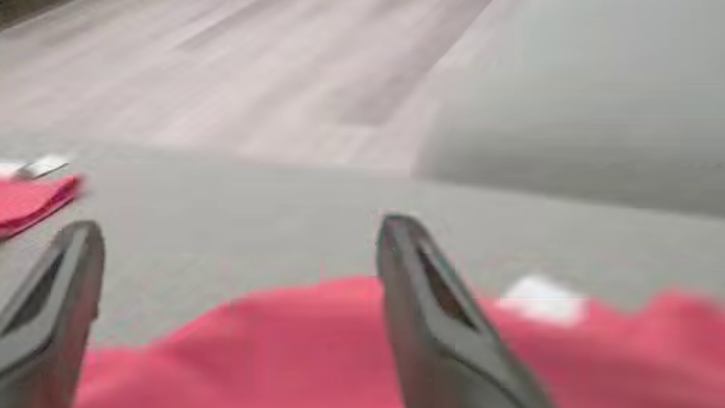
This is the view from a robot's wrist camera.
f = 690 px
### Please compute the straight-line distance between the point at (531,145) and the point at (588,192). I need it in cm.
Just about 5.0 cm.

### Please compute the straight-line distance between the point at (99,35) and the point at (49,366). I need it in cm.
Just about 210.8 cm.

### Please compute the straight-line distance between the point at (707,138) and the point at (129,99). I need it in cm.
Just about 129.4 cm.

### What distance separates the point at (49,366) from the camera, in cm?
Roughly 7.9 cm from the viewpoint.

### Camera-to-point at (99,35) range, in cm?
I'd say 197.7 cm.

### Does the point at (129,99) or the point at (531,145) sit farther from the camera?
The more distant is the point at (129,99).

